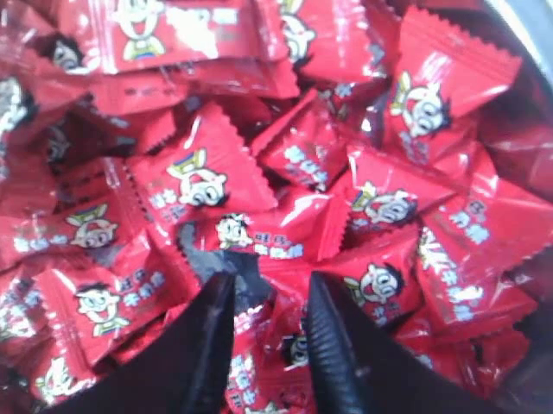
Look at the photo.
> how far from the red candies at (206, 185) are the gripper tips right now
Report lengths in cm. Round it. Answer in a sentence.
Right now, the red candies at (206, 185) is 4 cm from the gripper tips.
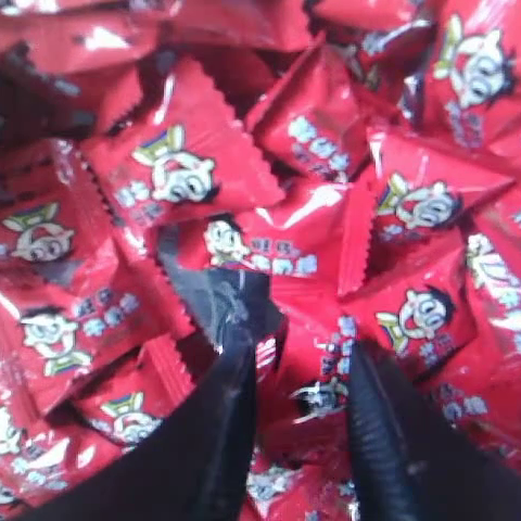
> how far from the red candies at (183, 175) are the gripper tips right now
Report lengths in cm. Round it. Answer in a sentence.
Right now, the red candies at (183, 175) is 5 cm from the gripper tips.
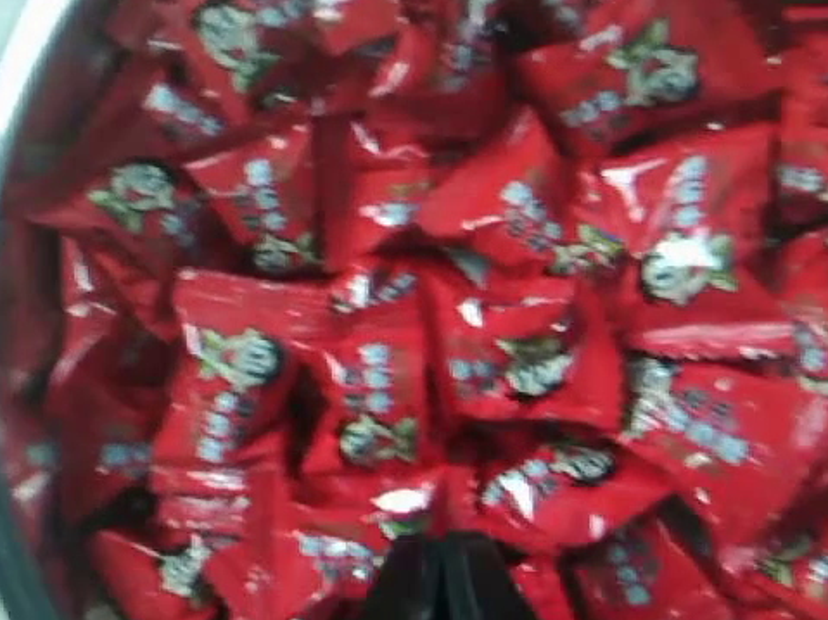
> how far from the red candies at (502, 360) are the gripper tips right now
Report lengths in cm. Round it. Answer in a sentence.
Right now, the red candies at (502, 360) is 5 cm from the gripper tips.
